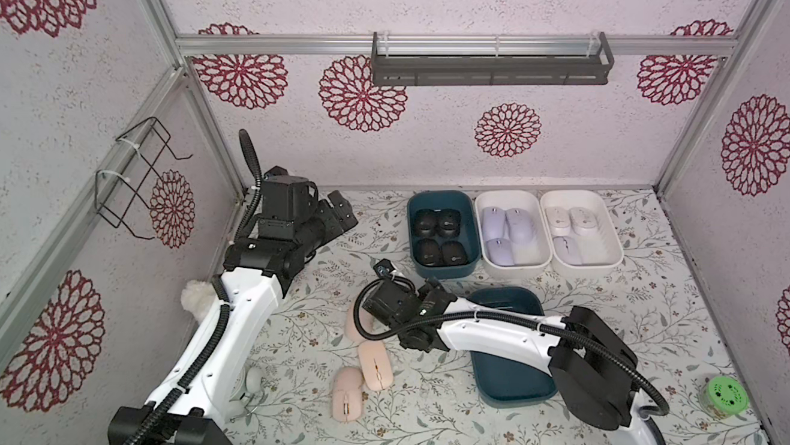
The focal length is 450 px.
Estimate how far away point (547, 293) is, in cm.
102.9
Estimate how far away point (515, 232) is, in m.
1.126
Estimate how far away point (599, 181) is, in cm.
127.7
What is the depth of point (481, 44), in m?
0.932
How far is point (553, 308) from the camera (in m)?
1.010
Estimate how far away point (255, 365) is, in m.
0.917
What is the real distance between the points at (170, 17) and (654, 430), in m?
1.123
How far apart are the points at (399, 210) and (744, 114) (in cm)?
82.1
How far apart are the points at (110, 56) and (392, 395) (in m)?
0.797
